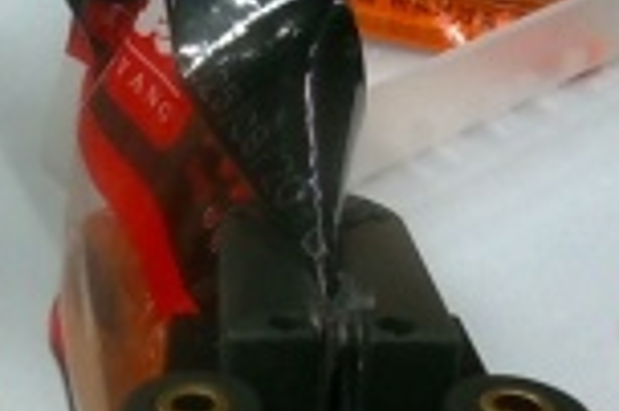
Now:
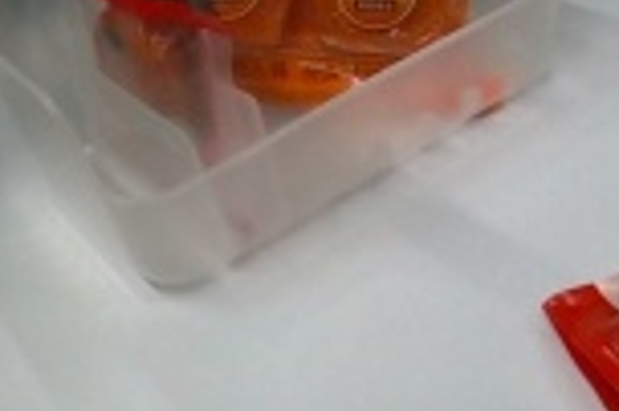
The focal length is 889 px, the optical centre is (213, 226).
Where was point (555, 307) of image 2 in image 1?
out of view
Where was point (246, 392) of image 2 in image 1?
hidden
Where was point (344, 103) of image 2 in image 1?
[454, 59]
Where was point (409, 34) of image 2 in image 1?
out of view
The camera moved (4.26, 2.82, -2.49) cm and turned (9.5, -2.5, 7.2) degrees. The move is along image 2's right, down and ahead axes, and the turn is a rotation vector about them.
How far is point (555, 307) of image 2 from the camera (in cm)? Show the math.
Same point in image 1: out of view, so can't triangulate
Depth ~ 28.1 cm
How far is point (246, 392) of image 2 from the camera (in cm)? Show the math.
Same point in image 1: hidden, so can't triangulate
Depth ~ 29.7 cm
